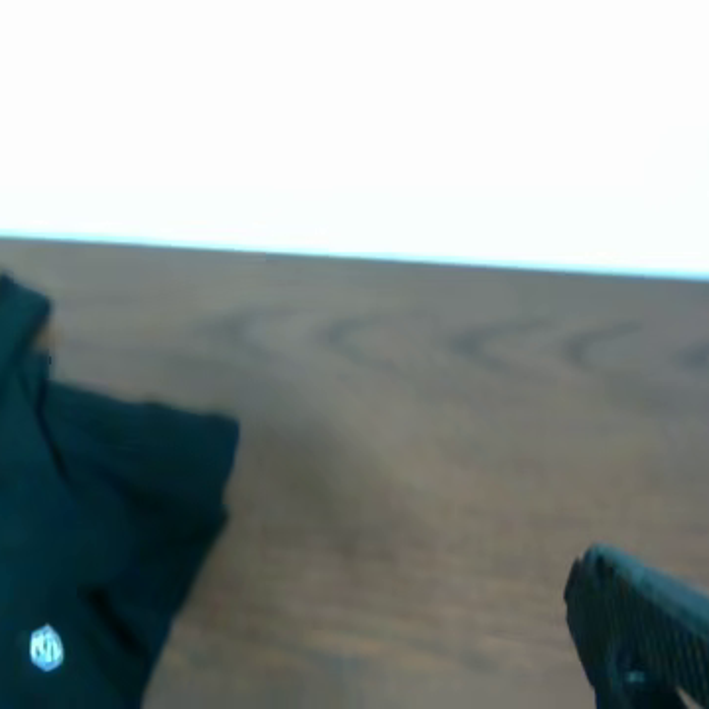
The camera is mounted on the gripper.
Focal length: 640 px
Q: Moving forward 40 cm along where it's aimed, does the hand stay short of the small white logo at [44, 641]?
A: nope
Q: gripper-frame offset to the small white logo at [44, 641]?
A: It's 12.0 cm to the left, 21.2 cm down and 16.5 cm forward.
